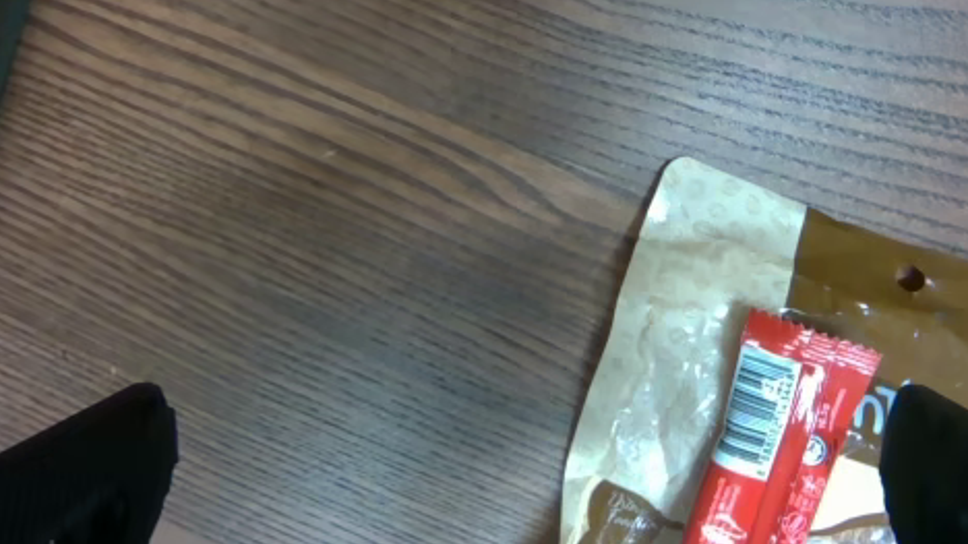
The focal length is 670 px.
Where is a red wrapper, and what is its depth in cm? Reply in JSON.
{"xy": [803, 371], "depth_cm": 17.1}
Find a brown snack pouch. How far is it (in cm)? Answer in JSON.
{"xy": [739, 253], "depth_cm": 19.2}
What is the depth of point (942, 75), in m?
0.192
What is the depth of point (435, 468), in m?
0.214
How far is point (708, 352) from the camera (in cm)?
18.5
